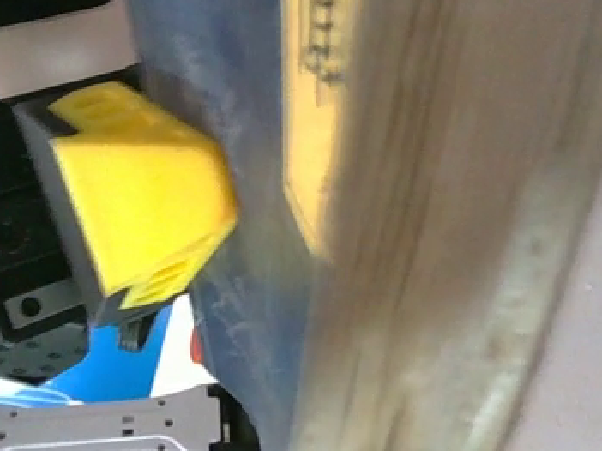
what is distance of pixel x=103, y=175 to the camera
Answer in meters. It's roughly 0.130 m from the lens.
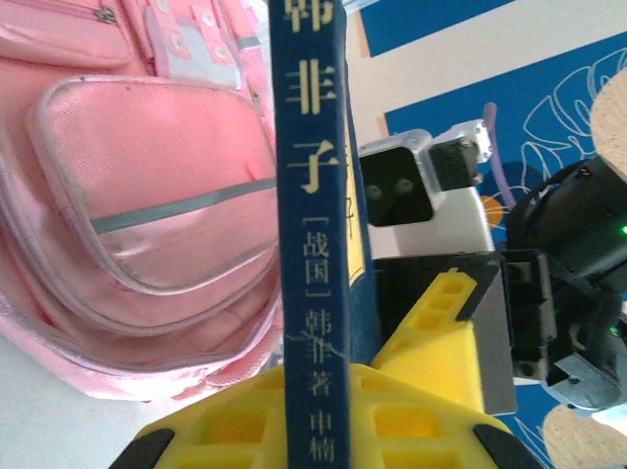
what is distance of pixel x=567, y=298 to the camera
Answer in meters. It's roughly 0.239 m from the lens.
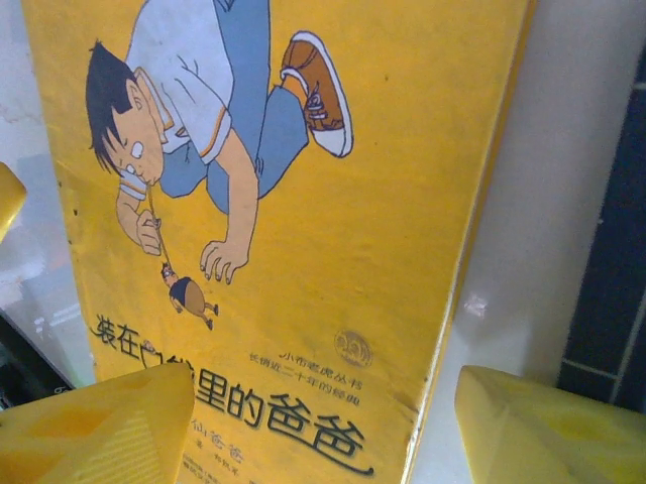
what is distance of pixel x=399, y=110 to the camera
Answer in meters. It's roughly 0.073 m from the lens.
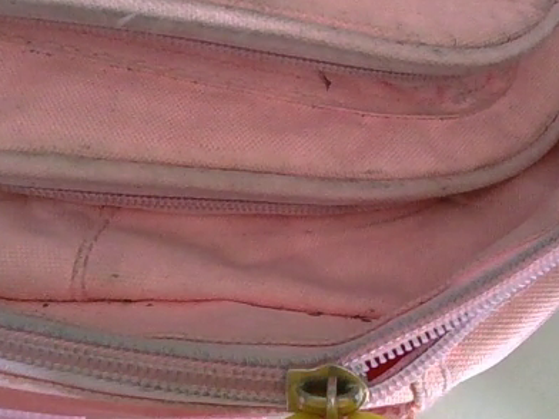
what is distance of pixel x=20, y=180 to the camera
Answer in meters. It's roughly 0.135 m from the lens.
